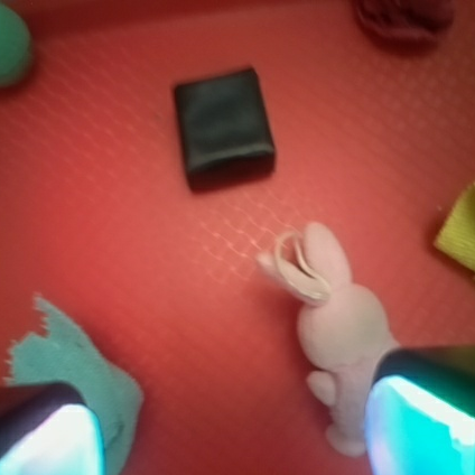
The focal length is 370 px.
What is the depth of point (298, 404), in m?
0.174
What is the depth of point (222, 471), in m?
0.172
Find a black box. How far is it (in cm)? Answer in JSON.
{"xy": [224, 126], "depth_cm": 16.5}
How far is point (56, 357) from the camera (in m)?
0.162
